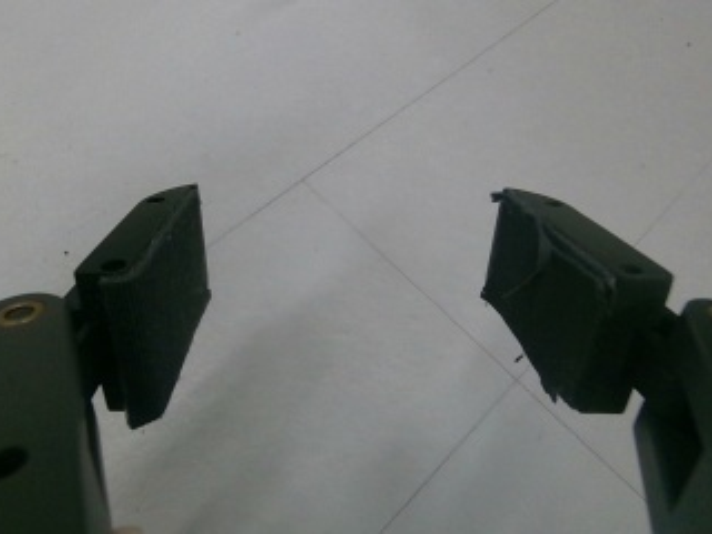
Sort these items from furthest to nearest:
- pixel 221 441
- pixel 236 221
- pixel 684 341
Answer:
pixel 236 221 > pixel 221 441 > pixel 684 341

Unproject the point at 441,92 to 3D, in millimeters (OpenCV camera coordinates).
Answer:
(33, -68, 191)

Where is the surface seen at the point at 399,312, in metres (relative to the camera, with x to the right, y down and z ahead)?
(0.013, 0.014, 0.148)

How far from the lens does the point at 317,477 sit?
0.406ft

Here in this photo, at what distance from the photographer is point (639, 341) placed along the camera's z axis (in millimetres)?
81

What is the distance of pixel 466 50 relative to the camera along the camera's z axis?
204mm

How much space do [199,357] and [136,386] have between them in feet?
0.175

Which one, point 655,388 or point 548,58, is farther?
point 548,58

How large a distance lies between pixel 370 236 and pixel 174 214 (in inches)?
3.03

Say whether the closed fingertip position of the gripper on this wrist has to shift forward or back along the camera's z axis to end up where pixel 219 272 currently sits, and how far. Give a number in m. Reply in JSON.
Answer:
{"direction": "forward", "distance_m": 0.038}

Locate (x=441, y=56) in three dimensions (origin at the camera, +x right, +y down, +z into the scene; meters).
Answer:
(0.035, -0.086, 0.201)

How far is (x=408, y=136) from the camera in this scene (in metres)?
0.179

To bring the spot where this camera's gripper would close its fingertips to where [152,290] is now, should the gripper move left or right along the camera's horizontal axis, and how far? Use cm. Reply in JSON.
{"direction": "left", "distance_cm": 3.1}

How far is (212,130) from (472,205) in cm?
9.6

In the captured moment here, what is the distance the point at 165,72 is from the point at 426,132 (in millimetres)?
102

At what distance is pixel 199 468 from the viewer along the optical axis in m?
0.121

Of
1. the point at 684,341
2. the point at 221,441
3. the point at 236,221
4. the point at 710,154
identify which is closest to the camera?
the point at 684,341

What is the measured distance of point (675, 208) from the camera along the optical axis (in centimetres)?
17.8

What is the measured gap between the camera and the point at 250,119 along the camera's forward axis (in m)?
0.175

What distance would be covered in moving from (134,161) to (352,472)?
122 millimetres

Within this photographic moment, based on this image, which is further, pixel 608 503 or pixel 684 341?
pixel 608 503

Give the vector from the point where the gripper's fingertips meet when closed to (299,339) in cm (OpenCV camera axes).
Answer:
(-1.2, 2.6, 3.2)

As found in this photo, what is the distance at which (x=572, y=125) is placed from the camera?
19.1 cm

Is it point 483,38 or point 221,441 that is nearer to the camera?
point 221,441

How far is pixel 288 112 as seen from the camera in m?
0.178

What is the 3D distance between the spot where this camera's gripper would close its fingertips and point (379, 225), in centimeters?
5.5

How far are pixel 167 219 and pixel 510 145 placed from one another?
0.446 feet
